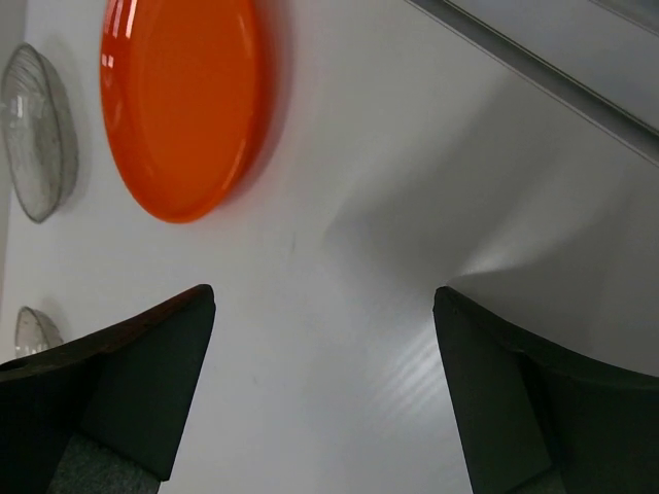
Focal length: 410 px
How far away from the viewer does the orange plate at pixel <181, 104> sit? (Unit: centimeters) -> Roughly 22.8 cm
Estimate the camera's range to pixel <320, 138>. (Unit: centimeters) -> Roughly 17.5 cm
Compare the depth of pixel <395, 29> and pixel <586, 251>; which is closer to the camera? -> Pixel <586, 251>
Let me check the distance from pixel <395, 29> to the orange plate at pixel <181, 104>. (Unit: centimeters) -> Roughly 13.6 cm
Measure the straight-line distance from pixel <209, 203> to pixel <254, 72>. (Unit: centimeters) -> Roughly 6.8 cm
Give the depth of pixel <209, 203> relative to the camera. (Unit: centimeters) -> Roughly 20.7 cm
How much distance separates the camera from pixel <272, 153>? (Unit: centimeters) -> Roughly 19.5 cm
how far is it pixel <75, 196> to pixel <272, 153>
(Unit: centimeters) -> Roughly 25.4 cm
